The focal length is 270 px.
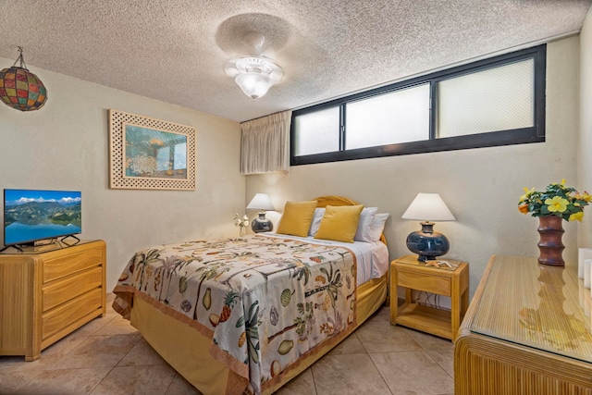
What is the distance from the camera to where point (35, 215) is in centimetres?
221

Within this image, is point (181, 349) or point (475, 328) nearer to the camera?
point (475, 328)

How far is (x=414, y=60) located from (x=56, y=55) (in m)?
3.23

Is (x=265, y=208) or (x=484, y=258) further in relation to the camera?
(x=265, y=208)

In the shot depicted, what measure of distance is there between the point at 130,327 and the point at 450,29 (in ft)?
11.8

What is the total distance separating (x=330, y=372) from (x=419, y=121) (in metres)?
2.50

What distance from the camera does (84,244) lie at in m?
2.38

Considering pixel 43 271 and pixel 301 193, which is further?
pixel 301 193

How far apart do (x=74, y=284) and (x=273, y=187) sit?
8.71ft

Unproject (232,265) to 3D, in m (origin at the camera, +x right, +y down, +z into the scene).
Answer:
(-0.40, 0.43, 1.69)

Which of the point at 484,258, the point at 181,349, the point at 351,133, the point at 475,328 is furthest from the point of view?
the point at 351,133

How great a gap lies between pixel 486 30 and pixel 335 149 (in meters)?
1.89

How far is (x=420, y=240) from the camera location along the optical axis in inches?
94.4

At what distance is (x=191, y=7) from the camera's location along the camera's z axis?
1.77m

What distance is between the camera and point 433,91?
271cm

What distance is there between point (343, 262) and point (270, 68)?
5.67 feet

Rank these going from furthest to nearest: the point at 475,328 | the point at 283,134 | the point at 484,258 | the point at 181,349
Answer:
the point at 283,134, the point at 484,258, the point at 181,349, the point at 475,328

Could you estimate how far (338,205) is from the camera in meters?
3.36

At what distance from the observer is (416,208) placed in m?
2.42

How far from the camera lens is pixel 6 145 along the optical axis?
97.3 inches

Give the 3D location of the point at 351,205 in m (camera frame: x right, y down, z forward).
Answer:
(0.65, 0.10, 3.13)

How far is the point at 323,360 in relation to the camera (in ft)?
6.24

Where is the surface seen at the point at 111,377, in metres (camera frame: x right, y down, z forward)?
(-1.18, 1.16, 1.71)
